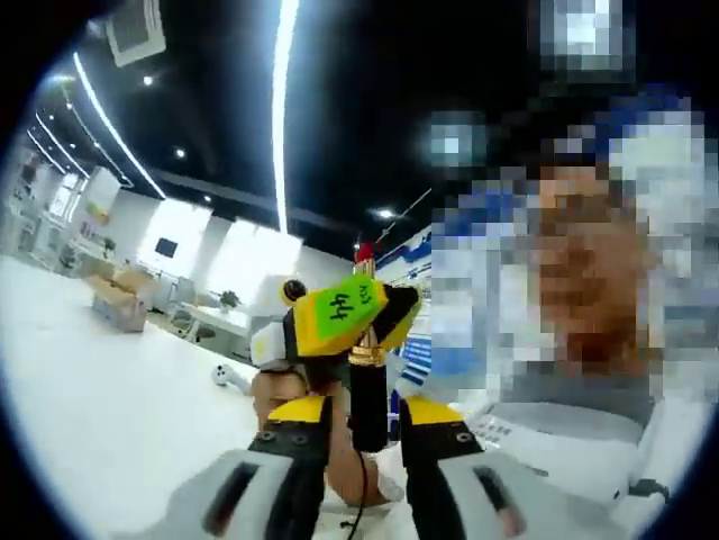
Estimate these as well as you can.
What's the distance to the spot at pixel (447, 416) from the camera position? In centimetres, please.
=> 9.4 centimeters
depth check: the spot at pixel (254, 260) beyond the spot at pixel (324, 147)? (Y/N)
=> Y
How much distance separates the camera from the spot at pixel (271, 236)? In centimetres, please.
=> 513.1 centimeters
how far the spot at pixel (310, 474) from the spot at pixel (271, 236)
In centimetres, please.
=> 562.9 centimeters
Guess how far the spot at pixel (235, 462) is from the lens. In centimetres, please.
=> 6.2 centimeters
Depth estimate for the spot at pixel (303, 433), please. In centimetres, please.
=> 8.3 centimeters
